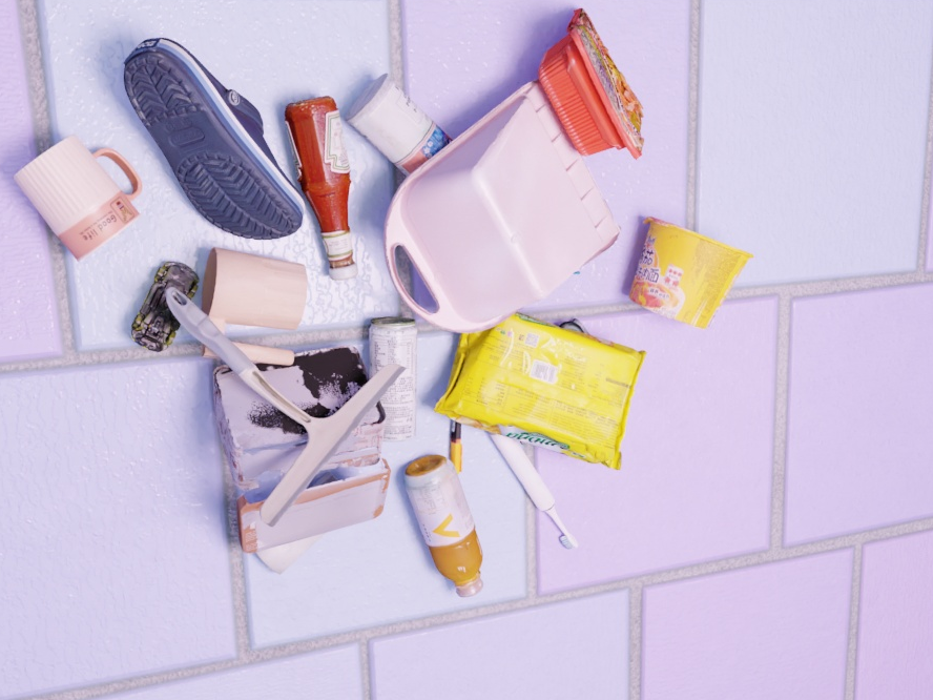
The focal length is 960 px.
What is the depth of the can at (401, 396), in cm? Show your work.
Endpoints: (392, 316), (392, 440)
Real size ≈ 15.0 cm
Apparent size = 440 - 316 = 124 px
Depth = focal length * real size / apparent size = 960 * 15.0 / 124 = 116.1 cm
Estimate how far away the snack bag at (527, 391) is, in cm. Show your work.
Endpoints: (455, 355), (629, 409)
Real size ≈ 22.5 cm
Apparent size = sqrt((629 - 455)^2 + (409 - 355)^2) = 182 px
Depth = focal length * real size / apparent size = 960 * 22.5 / 182 = 118.7 cm
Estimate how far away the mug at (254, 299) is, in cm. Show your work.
Endpoints: (202, 287), (305, 308)
Real size ≈ 11.9 cm
Apparent size = sqrt((305 - 202)^2 + (308 - 287)^2) = 105 px
Depth = focal length * real size / apparent size = 960 * 11.9 / 105 = 108.8 cm
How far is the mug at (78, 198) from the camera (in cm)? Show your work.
Endpoints: (51, 147), (117, 234)
Real size ≈ 11.5 cm
Apparent size = sqrt((117 - 51)^2 + (234 - 147)^2) = 109 px
Depth = focal length * real size / apparent size = 960 * 11.5 / 109 = 101.3 cm
